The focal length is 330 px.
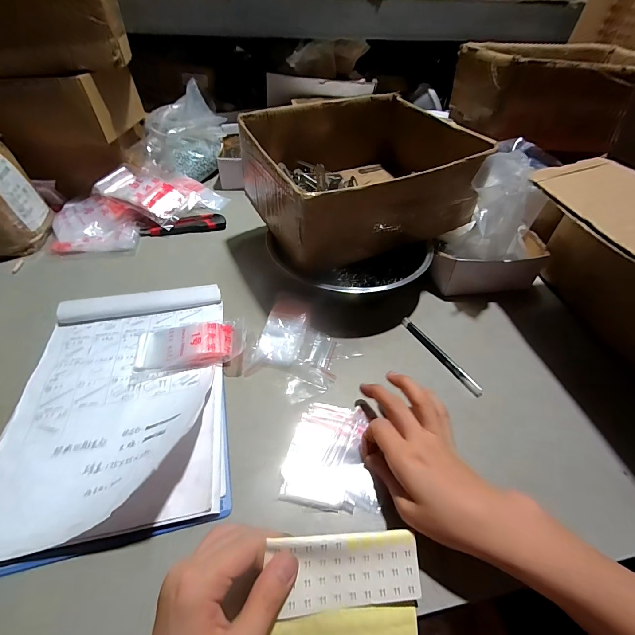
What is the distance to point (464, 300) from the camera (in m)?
0.523

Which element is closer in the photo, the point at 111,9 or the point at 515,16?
the point at 111,9

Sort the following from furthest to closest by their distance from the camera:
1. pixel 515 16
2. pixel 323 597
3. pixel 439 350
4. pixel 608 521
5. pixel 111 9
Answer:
pixel 515 16, pixel 111 9, pixel 439 350, pixel 608 521, pixel 323 597

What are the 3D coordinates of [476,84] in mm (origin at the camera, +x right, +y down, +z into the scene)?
(302, -444, 620)

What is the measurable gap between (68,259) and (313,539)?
1.900 ft

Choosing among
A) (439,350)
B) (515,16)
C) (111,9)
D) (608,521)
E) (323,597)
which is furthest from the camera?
(515,16)

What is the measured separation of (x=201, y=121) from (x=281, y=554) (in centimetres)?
83.8

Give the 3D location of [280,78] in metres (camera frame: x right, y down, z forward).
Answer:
(-0.091, -0.589, 0.803)

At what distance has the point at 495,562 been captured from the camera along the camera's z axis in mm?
244

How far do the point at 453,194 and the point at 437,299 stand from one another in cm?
15.5

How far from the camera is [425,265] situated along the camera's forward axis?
18.31 inches

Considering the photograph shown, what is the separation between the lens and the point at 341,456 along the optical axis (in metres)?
0.340

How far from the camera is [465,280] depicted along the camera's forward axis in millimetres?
498

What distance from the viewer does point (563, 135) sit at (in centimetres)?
67.9

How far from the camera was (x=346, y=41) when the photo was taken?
789 millimetres

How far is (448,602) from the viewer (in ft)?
0.873

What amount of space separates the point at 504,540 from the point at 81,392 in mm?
436

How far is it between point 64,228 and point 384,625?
28.27 inches

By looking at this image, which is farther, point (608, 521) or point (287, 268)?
point (287, 268)

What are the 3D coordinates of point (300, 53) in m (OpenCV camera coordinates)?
(-0.040, -0.623, 0.770)

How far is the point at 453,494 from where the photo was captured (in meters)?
0.258

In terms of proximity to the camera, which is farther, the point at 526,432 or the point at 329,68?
the point at 329,68

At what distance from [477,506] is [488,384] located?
0.187m
